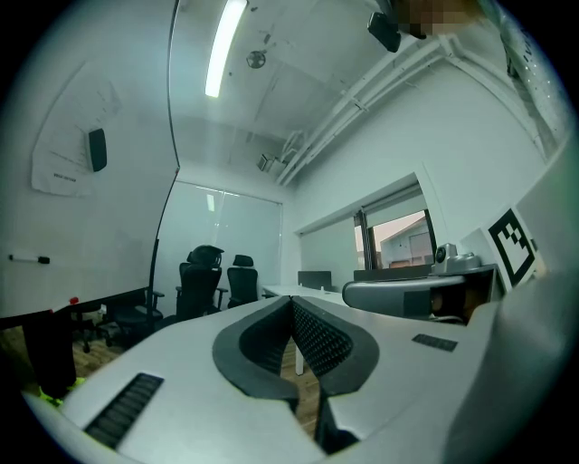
> In this image, which is closer: the surface at 244,285 or the surface at 367,230? Tell me briefly.
I'd say the surface at 367,230.
> Depth reading at the surface at 221,231? Tell me briefly.
Maybe 2.21 m.
> Which is at less depth: the surface at 279,219 or the surface at 368,140? Tell me briefly.
It's the surface at 368,140.
> How far is the surface at 382,234 from where the picture was taken? Tell me briefly.
1.44 m, roughly.
> For this image, is the surface at 218,255 less than 0.6 m away from the camera? Answer yes or no.
No.
> How far is the surface at 368,140 away from the surface at 221,231? Tell me briefly.
roughly 2.62 m
